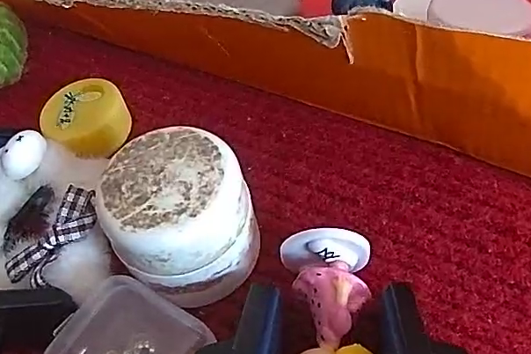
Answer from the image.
For the white round container at (177, 217), the width is 0.032 m.
Straight-line distance, the white round container at (177, 217) to the white round disc at (318, 246): 0.033 m.
